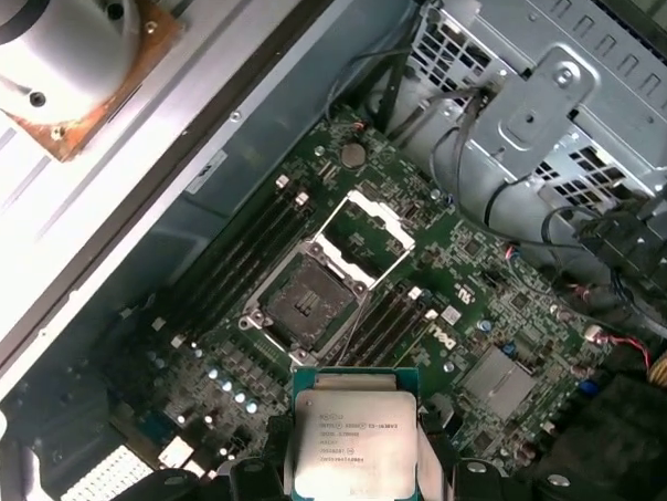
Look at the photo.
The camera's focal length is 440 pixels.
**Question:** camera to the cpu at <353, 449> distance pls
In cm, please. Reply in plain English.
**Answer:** From where the picture was taken, the cpu at <353, 449> is about 15cm away.

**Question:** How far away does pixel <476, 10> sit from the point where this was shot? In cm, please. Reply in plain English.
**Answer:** Seen from the camera, pixel <476, 10> lies at a depth of 28cm.

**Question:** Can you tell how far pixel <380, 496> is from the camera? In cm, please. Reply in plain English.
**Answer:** From the viewpoint of this photo, pixel <380, 496> is 15cm away.

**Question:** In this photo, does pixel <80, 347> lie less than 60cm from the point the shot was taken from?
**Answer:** Yes.

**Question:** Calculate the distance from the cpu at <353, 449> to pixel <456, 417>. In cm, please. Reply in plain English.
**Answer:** In the real scene, the cpu at <353, 449> and pixel <456, 417> are separated by 16cm, point to point.

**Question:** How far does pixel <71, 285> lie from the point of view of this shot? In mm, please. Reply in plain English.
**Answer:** Along the camera's viewing axis, pixel <71, 285> is 205mm out.

